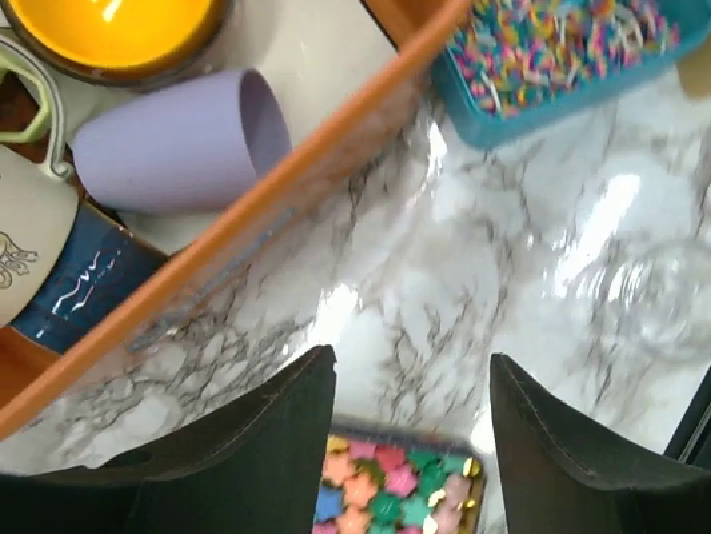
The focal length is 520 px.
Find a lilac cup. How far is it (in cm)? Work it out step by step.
Position in the image: (191, 146)
Opposite edges: (84, 185), (283, 118)
Size in pixels = √((283 - 84)² + (185 - 118)²) = 210 px
Real size ≈ 12.0 cm
Depth = focal length × real size / size in pixels = 520 × 12.0 / 210 = 29.7 cm
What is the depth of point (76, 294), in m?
0.289
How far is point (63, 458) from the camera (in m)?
0.366
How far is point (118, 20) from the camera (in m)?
0.302
